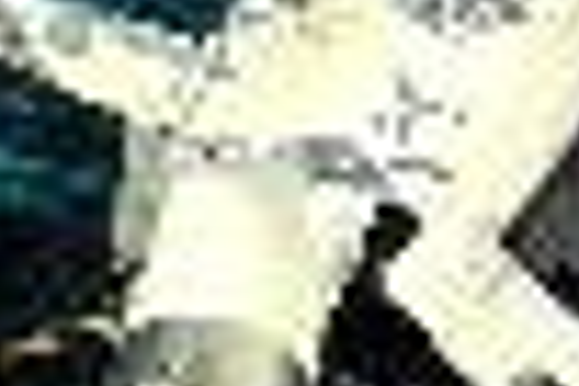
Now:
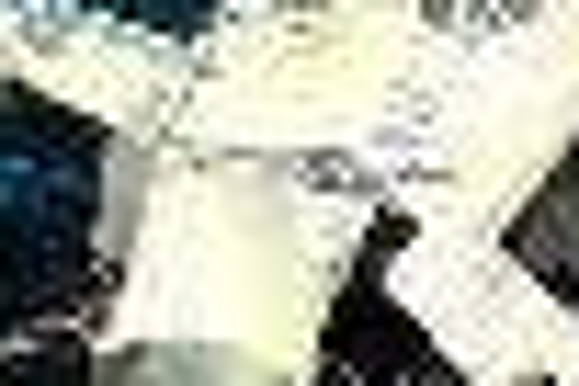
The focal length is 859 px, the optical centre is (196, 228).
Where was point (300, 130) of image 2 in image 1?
[304, 124]
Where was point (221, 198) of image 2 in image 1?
[232, 185]
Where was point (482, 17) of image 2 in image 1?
[476, 20]
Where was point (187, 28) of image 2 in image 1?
[200, 29]
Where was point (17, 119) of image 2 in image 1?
[40, 120]
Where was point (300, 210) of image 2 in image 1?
[306, 196]
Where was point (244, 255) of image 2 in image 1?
[255, 235]
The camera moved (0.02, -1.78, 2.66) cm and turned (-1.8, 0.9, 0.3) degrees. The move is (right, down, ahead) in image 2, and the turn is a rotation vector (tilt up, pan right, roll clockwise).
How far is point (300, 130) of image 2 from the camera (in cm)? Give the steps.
Match in image 1: (304, 124)
Lens distortion: small
With the camera's turn undone = (304, 124) rotated by (1.8, -0.9, -0.3) degrees = (290, 96)
Disparity in y = 96 - 130 = -34 px
Pixels from centre = 96 - 228 = -132 px
Depth = (focal length × move down - pixels from centre × move ahead) / disparity = (859 × (-1.78) - (-132) × 2.66) / (-34) = (-1529.02 - (-351.12)) / (-34) = -1177.9 / (-34) = 34.6 cm
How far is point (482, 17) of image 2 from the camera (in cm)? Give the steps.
Match in image 1: (476, 20)
Lens distortion: too large to triangulate
Depth by eye ≈ 29.5 cm
